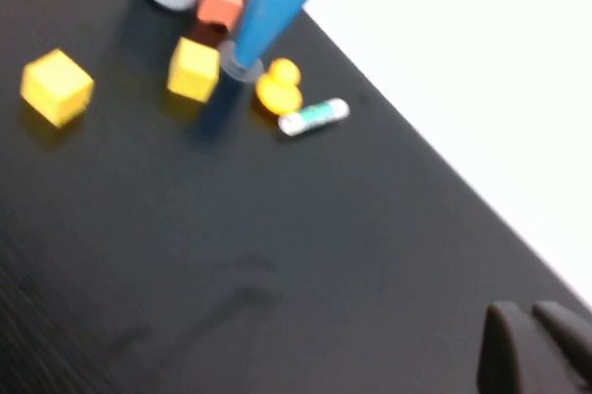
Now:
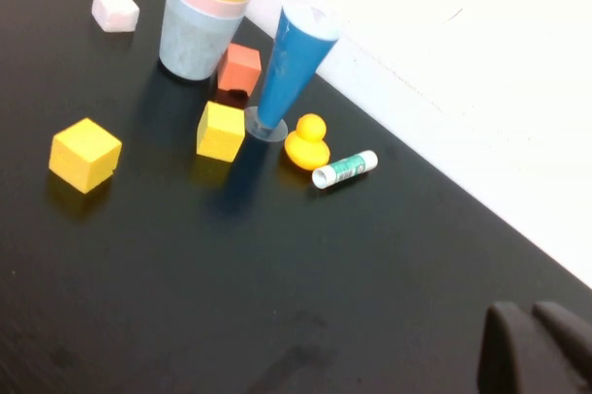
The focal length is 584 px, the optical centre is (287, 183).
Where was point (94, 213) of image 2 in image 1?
[64, 147]
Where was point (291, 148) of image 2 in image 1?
[262, 92]
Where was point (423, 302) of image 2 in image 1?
[368, 250]
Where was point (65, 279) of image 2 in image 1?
[33, 211]
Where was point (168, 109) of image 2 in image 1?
[144, 40]
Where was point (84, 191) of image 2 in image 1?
[56, 124]
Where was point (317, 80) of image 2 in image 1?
[300, 15]
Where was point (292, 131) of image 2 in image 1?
[265, 73]
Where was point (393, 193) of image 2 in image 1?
[358, 141]
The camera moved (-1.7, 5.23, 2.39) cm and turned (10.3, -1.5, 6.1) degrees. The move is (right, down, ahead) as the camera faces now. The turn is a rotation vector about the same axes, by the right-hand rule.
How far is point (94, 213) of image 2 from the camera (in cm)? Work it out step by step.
Match in image 1: (64, 147)
Lens distortion: small
Corrected for the turn = (64, 147) rotated by (-10.3, 1.5, -6.1) degrees = (83, 275)
Disparity in y = 275 − 213 = 62 px
Pixels from centre = 275 − 183 = 92 px
Depth = (focal length × move down − pixels from centre × move ahead) ÷ disparity = (584 × 5.23 − 92 × 2.39) ÷ 62 = (3054.32 − 219.88) ÷ 62 = 2834.44 ÷ 62 = 45.7 cm
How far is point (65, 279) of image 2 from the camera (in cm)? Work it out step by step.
Match in image 1: (33, 211)
Lens distortion: small
Corrected for the turn = (33, 211) rotated by (-10.3, 1.5, -6.1) degrees = (54, 344)
Disparity in y = 344 − 279 = 65 px
Pixels from centre = 344 − 183 = 161 px
Depth = (focal length × move down − pixels from centre × move ahead) ÷ disparity = (584 × 5.23 − 161 × 2.39) ÷ 65 = (3054.32 − 384.79) ÷ 65 = 2669.53 ÷ 65 = 41.1 cm
